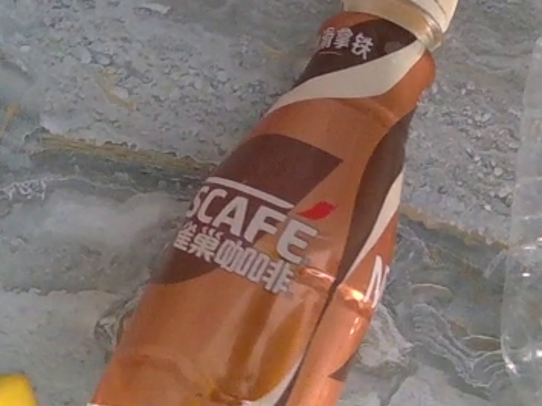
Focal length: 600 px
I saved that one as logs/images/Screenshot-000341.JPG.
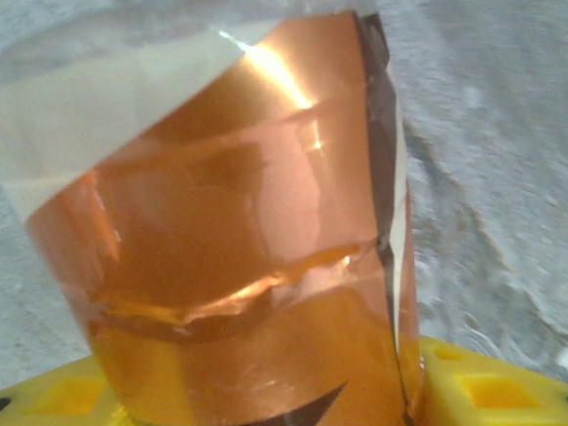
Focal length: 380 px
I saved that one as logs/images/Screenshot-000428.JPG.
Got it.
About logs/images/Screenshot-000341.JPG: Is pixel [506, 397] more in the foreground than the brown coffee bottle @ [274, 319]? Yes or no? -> No
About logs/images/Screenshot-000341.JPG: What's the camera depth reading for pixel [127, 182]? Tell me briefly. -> It's about 189 millimeters away.
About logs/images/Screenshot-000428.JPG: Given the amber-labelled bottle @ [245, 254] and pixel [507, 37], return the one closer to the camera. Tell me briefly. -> The amber-labelled bottle @ [245, 254] is in front.
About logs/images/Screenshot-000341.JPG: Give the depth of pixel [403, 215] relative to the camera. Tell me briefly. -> It's roughly 206 millimeters from the lens.
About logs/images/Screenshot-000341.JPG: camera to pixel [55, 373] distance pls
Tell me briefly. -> About 188 millimeters from the camera.
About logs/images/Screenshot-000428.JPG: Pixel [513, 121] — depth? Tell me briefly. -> It's roughly 199 millimeters from the lens.
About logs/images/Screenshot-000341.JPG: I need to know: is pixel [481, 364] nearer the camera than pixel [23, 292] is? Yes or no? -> No
